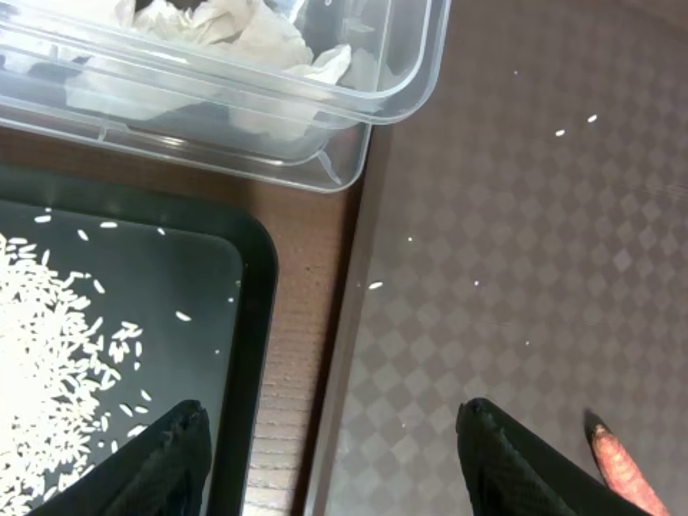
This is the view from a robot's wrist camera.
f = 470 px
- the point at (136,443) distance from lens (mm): 71
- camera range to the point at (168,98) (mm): 190
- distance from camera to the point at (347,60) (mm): 202
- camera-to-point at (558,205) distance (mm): 277
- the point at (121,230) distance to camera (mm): 205
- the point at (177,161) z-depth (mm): 212
